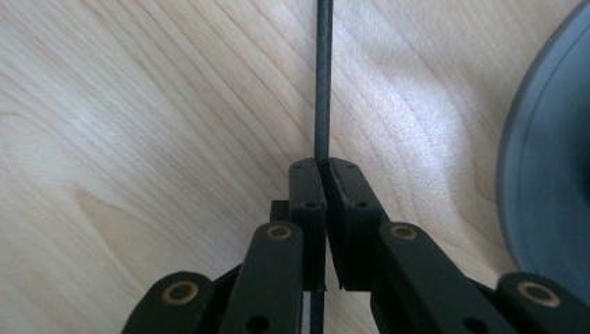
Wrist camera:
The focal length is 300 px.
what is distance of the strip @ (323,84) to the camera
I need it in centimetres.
Close to 10.8 centimetres.
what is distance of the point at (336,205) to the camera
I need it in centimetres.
Close to 8.1 centimetres.
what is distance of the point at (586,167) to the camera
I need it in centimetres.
Close to 11.1 centimetres.
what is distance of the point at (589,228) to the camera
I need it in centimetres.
Close to 11.5 centimetres.
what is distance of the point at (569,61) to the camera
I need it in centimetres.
Close to 10.4 centimetres.
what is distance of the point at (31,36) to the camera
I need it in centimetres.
Close to 11.1 centimetres.
